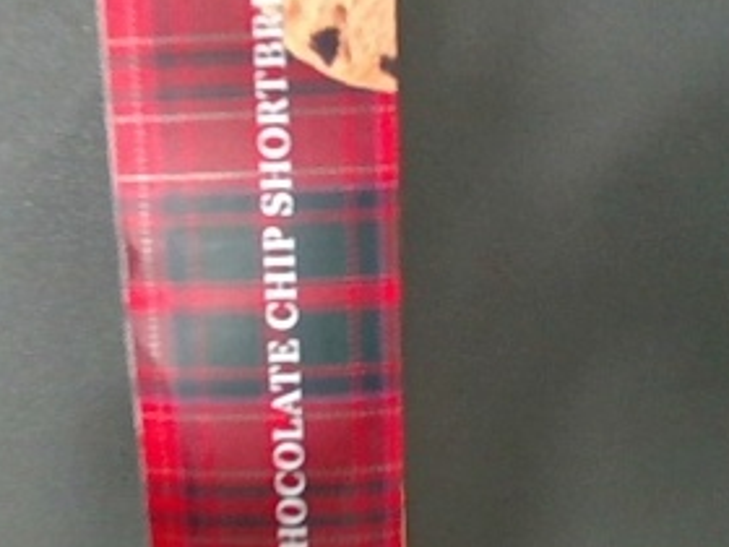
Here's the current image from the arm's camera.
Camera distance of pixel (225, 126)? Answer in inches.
5.4 inches from the camera.
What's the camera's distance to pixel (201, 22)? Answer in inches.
Looks like 5.3 inches.
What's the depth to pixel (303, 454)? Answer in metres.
Estimated at 0.145 metres.
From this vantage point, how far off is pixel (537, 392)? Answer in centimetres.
The depth is 23.4 centimetres.
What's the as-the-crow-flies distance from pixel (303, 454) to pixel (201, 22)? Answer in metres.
The distance is about 0.062 metres.
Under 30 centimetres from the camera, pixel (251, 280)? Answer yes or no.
Yes
